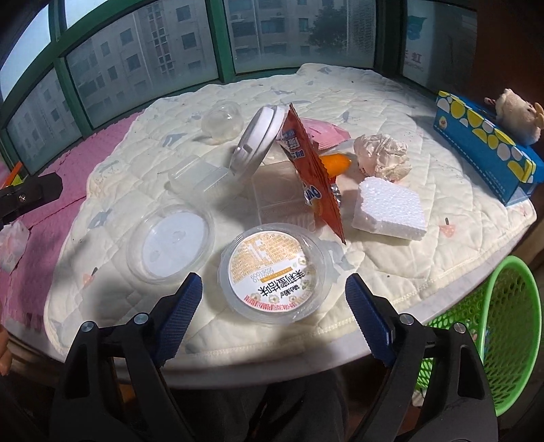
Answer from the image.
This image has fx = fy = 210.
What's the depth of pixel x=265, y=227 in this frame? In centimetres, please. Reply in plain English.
From the viewpoint of this photo, pixel x=265, y=227 is 14.4cm away.
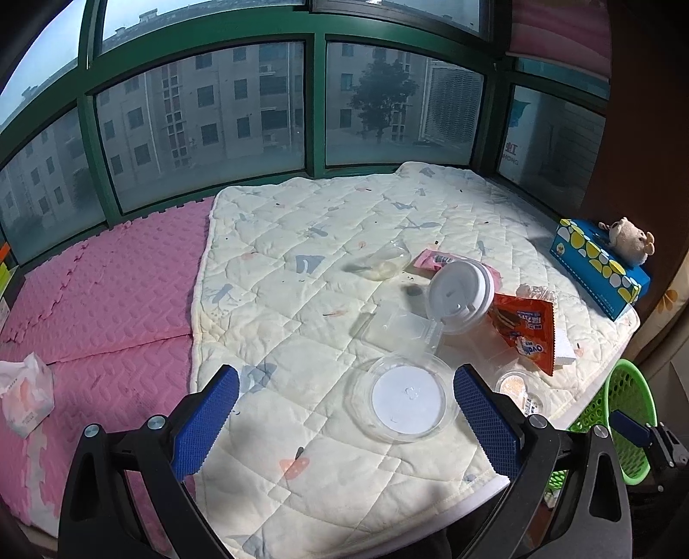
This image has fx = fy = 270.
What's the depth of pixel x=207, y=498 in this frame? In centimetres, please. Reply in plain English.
From the viewpoint of this photo, pixel x=207, y=498 is 15.3cm away.
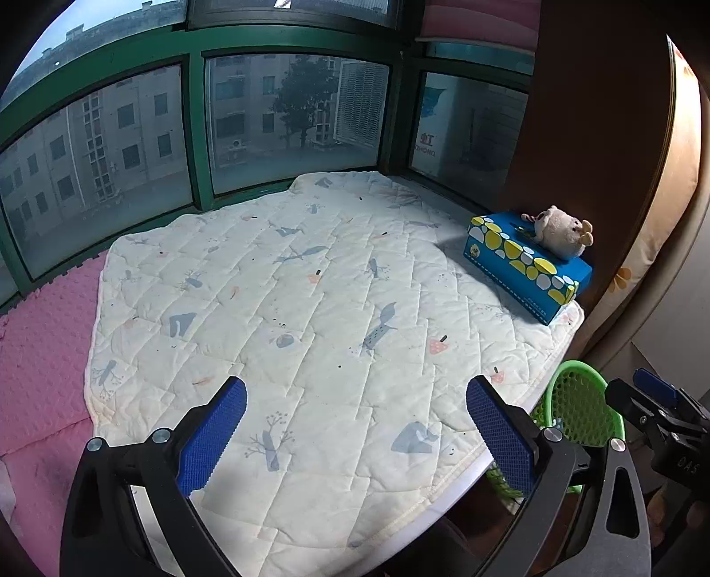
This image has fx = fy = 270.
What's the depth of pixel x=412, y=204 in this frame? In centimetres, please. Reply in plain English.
From the viewpoint of this photo, pixel x=412, y=204 is 65.7cm away.
